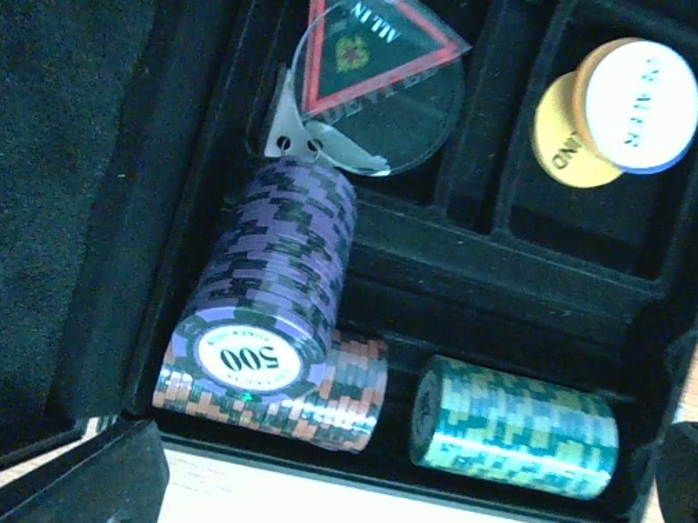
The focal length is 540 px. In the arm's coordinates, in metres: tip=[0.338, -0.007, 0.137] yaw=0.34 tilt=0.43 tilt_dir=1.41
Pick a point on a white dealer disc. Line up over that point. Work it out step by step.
White dealer disc: pixel (642, 104)
Where the gripper would land: (356, 351)
Gap right in the image ≈ 0.111 m
Gap up in the image ≈ 0.088 m
Image right, in the arm's axes = (cos(yaw), sin(yaw)) = (cos(0.34), sin(0.34)) = (0.943, 0.333)
Image up, in the arm's axes = (-sin(yaw), cos(yaw)) = (-0.333, 0.943)
Move = gap right * image right + gap up * image up = 0.111 * (0.943, 0.333) + 0.088 * (-0.333, 0.943) = (0.075, 0.120) m
New position = tip + move = (0.338, -0.007) + (0.075, 0.120) = (0.413, 0.113) m
Length of the move = sqrt(0.075^2 + 0.120^2) = 0.142 m
Already lined up (within 0.02 m)? 0.142 >= 0.02, so no
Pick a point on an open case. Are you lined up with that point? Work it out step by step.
Open case: pixel (551, 313)
Where the gripper would land: (356, 351)
Gap right in the image ≈ 0.085 m
Gap up in the image ≈ 0.005 m
Image right, in the arm's axes = (cos(yaw), sin(yaw)) = (cos(0.34), sin(0.34)) = (0.943, 0.333)
Image up, in the arm's axes = (-sin(yaw), cos(yaw)) = (-0.333, 0.943)
Move = gap right * image right + gap up * image up = 0.085 * (0.943, 0.333) + 0.005 * (-0.333, 0.943) = (0.078, 0.033) m
New position = tip + move = (0.338, -0.007) + (0.078, 0.033) = (0.416, 0.026) m
Length of the move = sqrt(0.078^2 + 0.033^2) = 0.085 m
Lined up (within 0.02 m)? 0.085 >= 0.02, so no
